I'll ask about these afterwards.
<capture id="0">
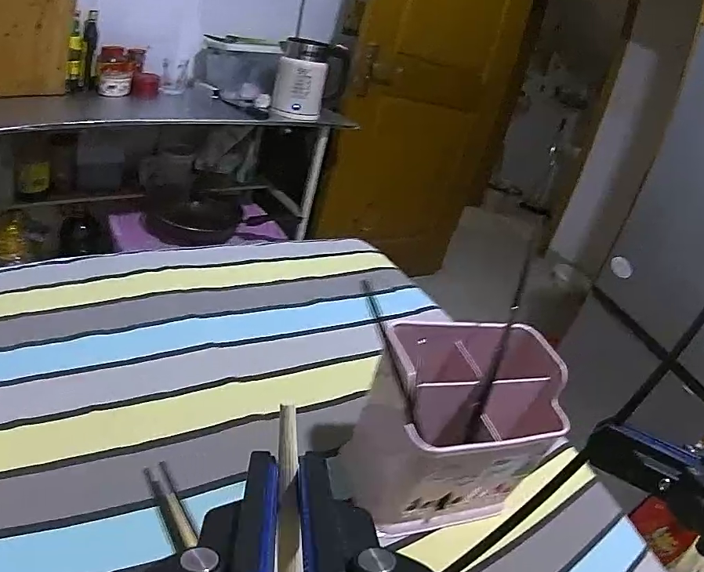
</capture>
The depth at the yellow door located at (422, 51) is 1.57 m.
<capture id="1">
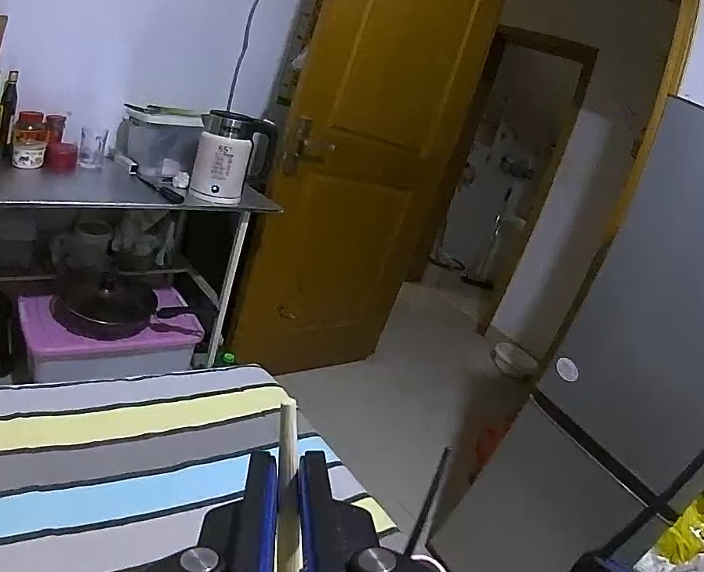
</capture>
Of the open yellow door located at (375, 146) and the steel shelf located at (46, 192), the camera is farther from the open yellow door.
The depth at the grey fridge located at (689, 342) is 0.82 m.
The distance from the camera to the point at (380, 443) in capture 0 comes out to 0.34 m.
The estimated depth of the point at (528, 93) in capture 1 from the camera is 3.27 m.
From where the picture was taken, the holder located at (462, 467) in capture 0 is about 0.32 m away.
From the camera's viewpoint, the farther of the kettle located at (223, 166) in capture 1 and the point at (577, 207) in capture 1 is the point at (577, 207) in capture 1.
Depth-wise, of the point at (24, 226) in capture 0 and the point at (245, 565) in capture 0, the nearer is the point at (245, 565) in capture 0.
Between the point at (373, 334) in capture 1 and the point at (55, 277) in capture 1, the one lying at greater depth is the point at (373, 334) in capture 1.
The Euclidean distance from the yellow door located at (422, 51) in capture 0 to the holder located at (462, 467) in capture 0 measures 1.59 m.
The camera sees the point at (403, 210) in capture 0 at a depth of 1.98 m.
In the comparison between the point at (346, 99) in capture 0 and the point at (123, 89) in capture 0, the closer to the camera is the point at (123, 89) in capture 0.
